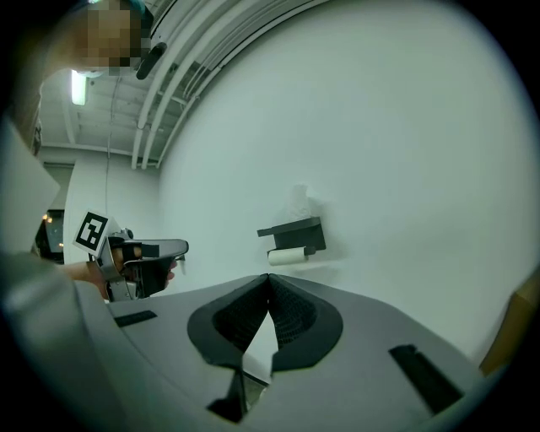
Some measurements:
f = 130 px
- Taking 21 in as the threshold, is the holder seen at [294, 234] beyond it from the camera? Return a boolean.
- False
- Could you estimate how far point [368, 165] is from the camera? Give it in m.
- Roughly 0.285 m.
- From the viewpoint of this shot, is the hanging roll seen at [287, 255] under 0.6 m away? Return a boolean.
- True
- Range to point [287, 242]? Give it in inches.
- Close to 16.7 in.
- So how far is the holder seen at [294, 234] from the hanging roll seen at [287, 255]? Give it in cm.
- Estimated: 10.3 cm.
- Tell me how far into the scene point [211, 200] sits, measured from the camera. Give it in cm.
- Point [211, 200] sits about 68.7 cm away.
